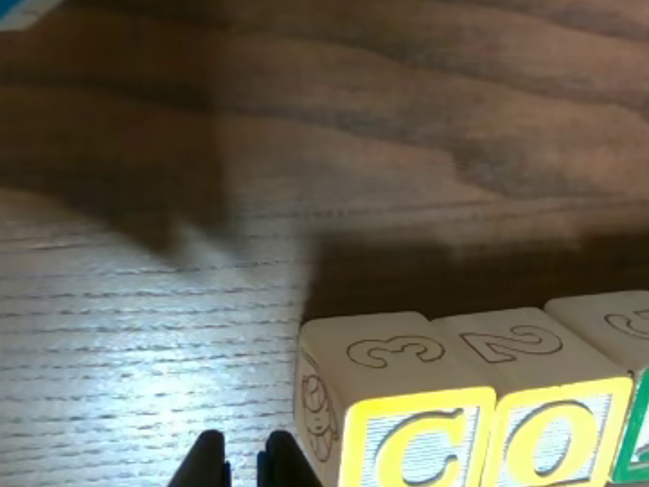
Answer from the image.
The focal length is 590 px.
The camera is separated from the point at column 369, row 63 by 11 cm.
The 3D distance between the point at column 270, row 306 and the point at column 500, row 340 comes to 5 cm.
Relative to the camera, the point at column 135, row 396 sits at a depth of 12 cm.
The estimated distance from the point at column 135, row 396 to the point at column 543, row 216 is 10 cm.
